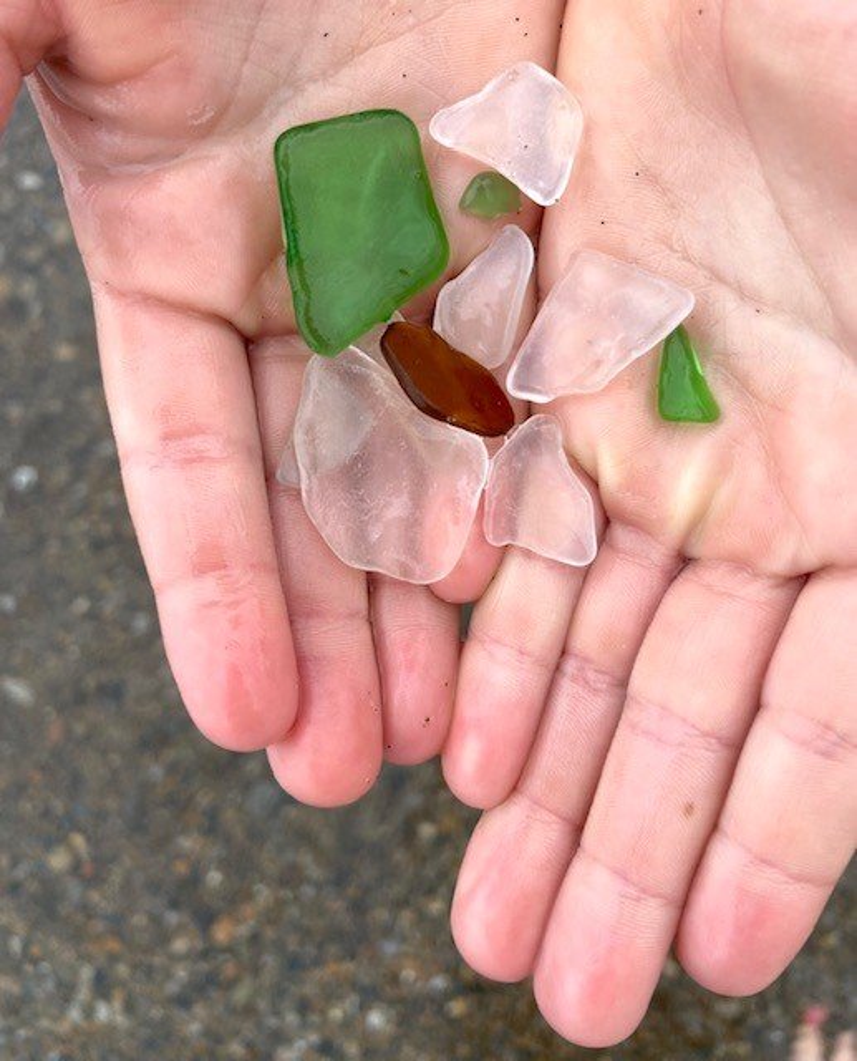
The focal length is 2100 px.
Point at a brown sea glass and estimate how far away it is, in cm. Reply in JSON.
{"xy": [446, 382], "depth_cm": 33.6}
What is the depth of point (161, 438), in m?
0.33
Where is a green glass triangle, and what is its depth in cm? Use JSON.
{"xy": [683, 383], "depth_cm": 33.1}
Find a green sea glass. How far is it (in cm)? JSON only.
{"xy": [357, 222], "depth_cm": 33.5}
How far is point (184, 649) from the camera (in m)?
0.32
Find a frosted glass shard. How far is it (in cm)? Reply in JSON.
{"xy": [383, 471], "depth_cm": 34.0}
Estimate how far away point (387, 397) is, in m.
0.34
